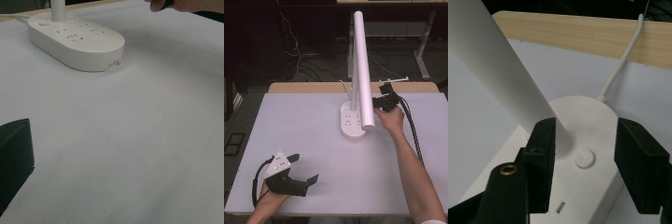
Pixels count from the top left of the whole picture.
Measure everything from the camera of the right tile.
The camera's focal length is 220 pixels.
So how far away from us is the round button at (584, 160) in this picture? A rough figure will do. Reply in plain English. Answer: The distance from the camera to the round button at (584, 160) is 15cm.
